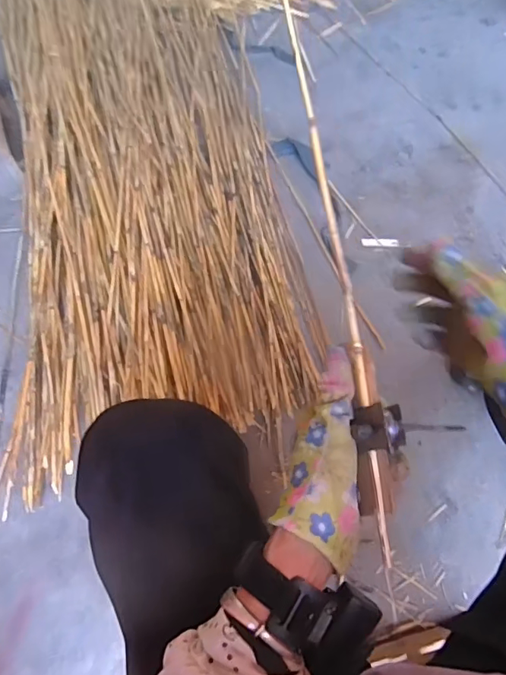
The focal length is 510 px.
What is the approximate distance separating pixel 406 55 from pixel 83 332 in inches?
44.23

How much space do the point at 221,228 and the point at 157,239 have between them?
0.476 feet

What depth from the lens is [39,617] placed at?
2.586 ft

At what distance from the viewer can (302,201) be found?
115.8 centimetres

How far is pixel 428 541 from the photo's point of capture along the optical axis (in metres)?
0.771

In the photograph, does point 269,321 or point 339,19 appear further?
point 339,19

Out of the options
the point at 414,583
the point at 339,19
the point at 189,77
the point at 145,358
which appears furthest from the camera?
the point at 339,19

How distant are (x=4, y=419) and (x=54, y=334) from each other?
0.179 metres

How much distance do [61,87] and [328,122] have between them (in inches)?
24.38

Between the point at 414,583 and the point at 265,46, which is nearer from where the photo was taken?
the point at 414,583

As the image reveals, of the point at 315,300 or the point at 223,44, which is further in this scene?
the point at 223,44

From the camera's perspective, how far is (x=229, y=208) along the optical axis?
1.122 m

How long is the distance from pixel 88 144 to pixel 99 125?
0.056 meters

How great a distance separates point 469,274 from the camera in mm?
337

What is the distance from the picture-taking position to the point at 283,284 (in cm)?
102.2

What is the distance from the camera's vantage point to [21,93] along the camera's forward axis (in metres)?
1.331

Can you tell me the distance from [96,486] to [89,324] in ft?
1.864

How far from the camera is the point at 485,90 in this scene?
4.321 ft

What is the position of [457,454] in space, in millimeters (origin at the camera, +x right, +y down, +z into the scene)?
(348, 200, 809)

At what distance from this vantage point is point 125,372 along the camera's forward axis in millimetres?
868

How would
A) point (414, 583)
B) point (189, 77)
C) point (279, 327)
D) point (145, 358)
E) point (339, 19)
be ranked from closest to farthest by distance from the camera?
point (414, 583), point (145, 358), point (279, 327), point (189, 77), point (339, 19)

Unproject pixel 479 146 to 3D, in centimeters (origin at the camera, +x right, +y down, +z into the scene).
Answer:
(55.8, -46.0, 124.5)

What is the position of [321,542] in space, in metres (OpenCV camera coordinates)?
(0.042, 0.124, 0.291)
